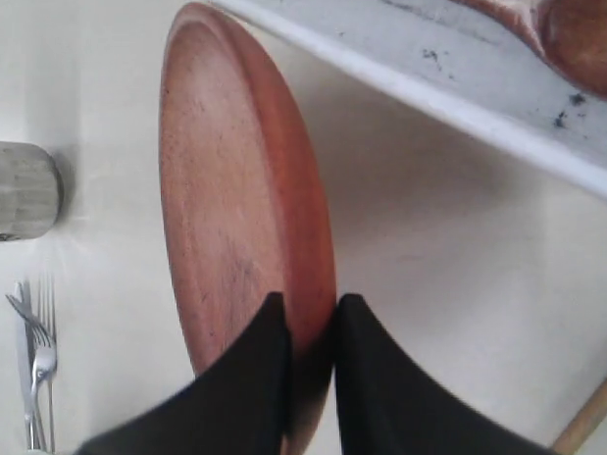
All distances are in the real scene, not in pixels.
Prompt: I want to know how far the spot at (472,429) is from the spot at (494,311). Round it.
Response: 13 cm.

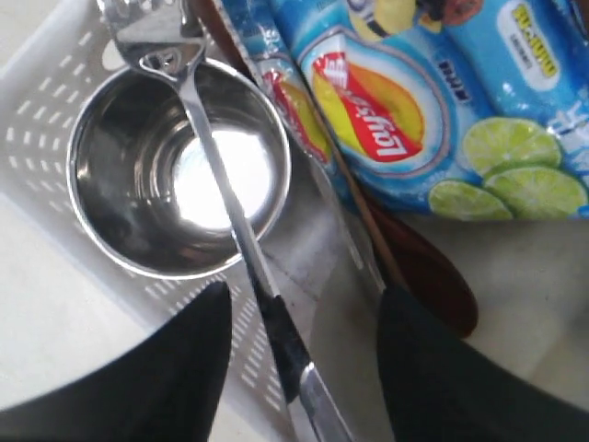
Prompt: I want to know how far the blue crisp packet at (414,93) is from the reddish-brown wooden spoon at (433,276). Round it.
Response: 9 cm.

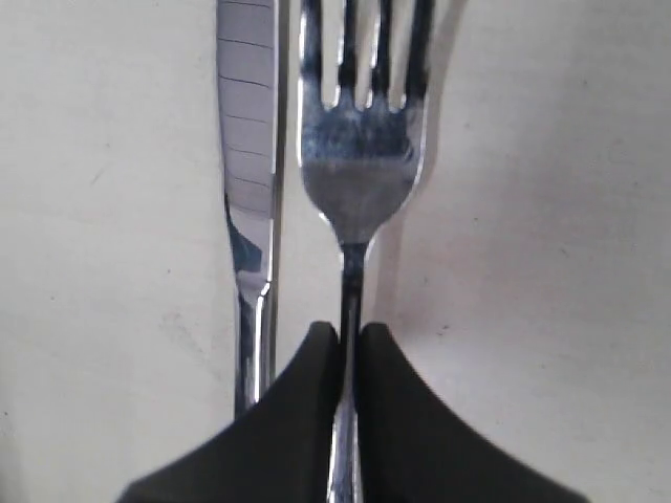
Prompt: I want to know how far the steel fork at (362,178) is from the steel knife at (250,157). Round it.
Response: 4 cm.

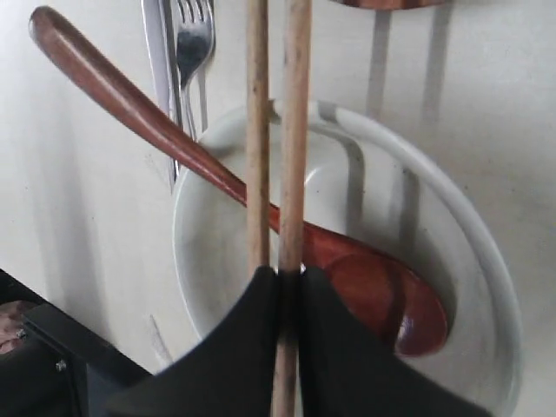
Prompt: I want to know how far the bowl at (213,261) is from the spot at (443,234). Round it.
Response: 9 cm.

